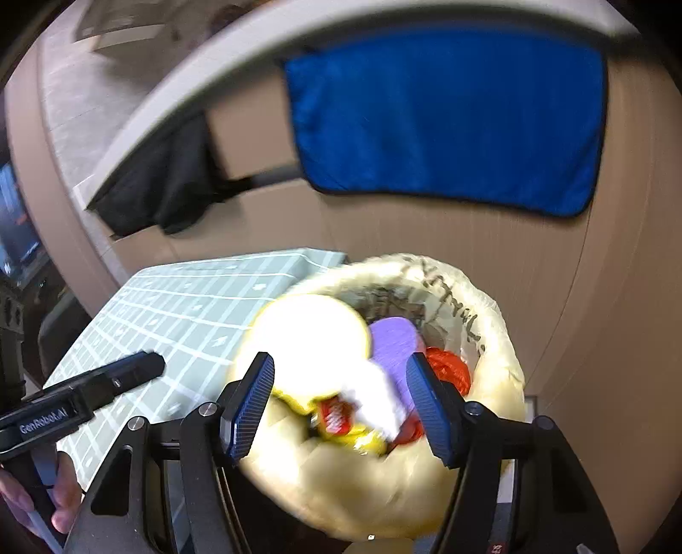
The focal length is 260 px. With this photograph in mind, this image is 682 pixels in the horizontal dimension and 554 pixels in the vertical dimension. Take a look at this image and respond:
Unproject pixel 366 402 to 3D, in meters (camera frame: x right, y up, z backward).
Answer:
(0.019, -0.080, -0.173)

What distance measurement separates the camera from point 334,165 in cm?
28.4

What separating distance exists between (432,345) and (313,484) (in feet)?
0.61

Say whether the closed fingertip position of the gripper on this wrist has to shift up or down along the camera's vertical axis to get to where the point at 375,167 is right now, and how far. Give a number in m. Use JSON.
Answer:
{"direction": "up", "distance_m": 0.173}

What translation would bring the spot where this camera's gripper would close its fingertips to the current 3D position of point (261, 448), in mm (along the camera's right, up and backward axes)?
(-55, -74, -22)

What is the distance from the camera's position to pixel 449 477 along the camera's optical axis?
0.11 metres

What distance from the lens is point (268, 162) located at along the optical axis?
0.32 meters

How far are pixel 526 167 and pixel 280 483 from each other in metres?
0.36

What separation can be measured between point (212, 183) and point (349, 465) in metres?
0.39

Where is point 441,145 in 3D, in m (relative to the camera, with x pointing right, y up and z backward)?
(0.106, 0.149, -0.228)

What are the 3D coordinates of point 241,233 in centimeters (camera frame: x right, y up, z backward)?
(-16.7, 9.5, -42.4)

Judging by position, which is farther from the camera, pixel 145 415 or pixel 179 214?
pixel 179 214

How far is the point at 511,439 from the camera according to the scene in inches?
2.36

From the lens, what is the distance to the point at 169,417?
0.21 m

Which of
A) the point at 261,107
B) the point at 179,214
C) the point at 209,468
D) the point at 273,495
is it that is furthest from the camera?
the point at 179,214

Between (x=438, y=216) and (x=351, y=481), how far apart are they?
0.929 feet

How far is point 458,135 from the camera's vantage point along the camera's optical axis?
0.21 m

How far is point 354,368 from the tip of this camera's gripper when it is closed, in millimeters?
70

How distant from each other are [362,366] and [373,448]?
0.06 metres

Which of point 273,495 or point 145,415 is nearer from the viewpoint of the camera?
point 273,495

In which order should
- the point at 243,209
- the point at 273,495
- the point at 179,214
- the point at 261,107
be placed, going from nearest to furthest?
the point at 273,495, the point at 261,107, the point at 243,209, the point at 179,214

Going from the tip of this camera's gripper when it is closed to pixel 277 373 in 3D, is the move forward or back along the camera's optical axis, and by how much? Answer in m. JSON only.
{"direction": "forward", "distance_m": 0.067}

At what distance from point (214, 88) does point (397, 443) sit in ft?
1.47

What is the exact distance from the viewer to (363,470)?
127mm

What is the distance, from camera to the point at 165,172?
369 mm

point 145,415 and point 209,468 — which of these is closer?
point 209,468

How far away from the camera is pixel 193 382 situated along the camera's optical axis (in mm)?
239
